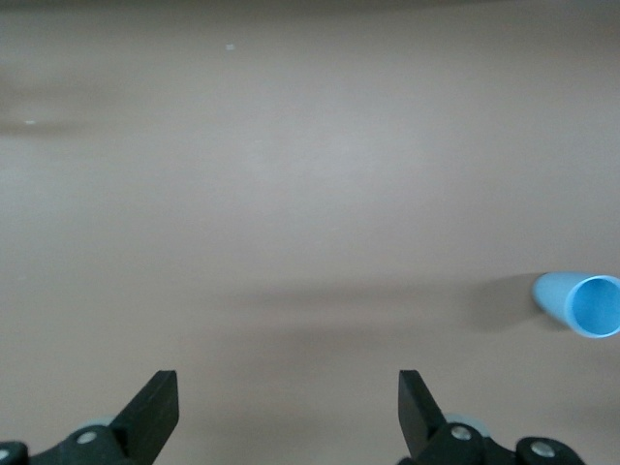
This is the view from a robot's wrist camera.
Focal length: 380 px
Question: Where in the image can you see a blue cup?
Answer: <580, 303>

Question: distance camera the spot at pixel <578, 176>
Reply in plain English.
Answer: The spot at pixel <578, 176> lies at roughly 53.9 cm from the camera.

